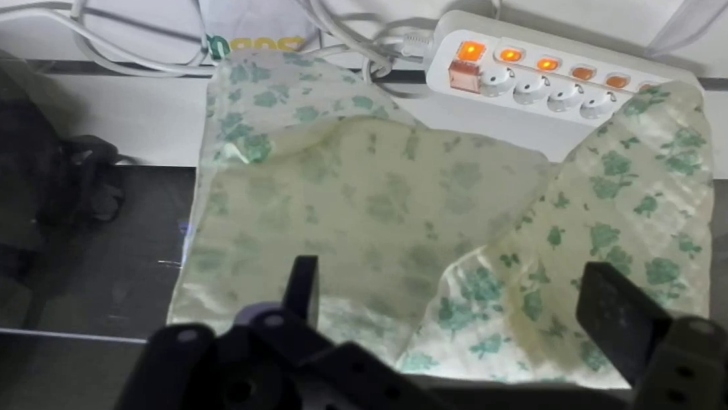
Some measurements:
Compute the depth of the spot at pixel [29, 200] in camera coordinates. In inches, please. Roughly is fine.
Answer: Looking through the camera, the spot at pixel [29, 200] is about 25 in away.
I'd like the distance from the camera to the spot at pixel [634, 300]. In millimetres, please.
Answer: The spot at pixel [634, 300] is at a depth of 130 mm.
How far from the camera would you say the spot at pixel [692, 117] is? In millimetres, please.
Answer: The range from the camera to the spot at pixel [692, 117] is 232 mm.
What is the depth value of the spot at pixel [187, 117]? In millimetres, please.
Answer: The spot at pixel [187, 117] lies at roughly 619 mm from the camera.
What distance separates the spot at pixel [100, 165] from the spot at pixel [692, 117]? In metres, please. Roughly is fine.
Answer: The spot at pixel [100, 165] and the spot at pixel [692, 117] are 0.68 m apart.
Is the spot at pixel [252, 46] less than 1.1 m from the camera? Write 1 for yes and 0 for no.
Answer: 1
